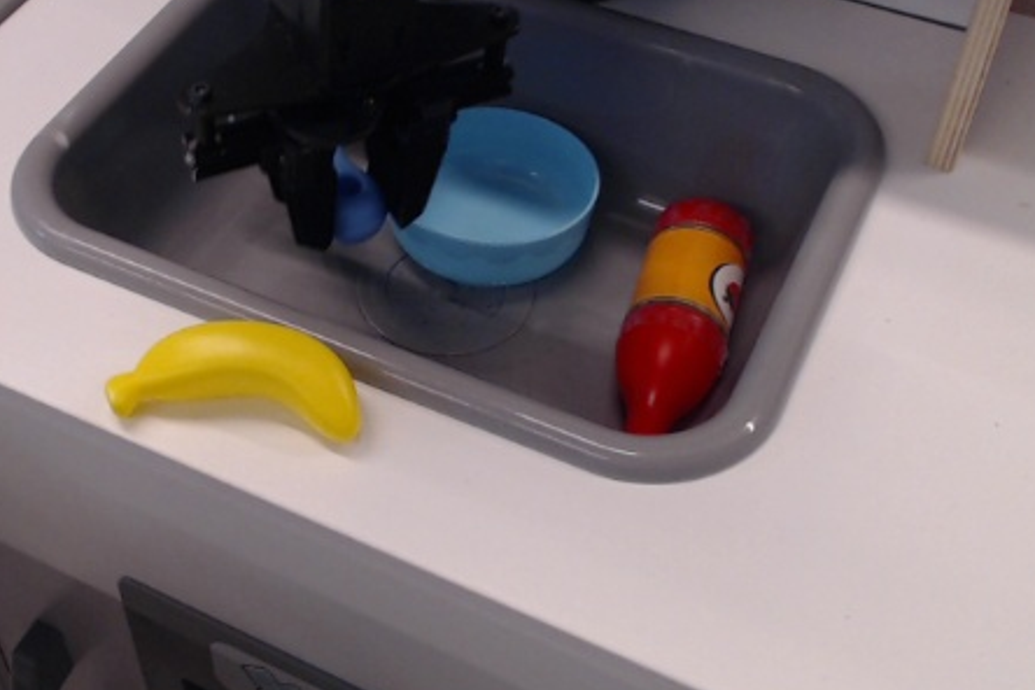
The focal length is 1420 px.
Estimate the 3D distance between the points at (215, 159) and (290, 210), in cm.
3.1
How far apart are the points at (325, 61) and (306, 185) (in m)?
0.043
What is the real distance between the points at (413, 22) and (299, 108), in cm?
4.2
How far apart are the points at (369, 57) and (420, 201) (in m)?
0.068
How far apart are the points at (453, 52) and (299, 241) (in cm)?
7.6
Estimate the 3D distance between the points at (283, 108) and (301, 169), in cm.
1.8
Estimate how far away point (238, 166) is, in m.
0.409
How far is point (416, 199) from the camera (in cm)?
44.1
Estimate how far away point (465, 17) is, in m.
0.415
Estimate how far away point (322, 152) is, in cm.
40.5
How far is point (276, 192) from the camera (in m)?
0.446
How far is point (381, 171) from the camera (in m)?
0.451
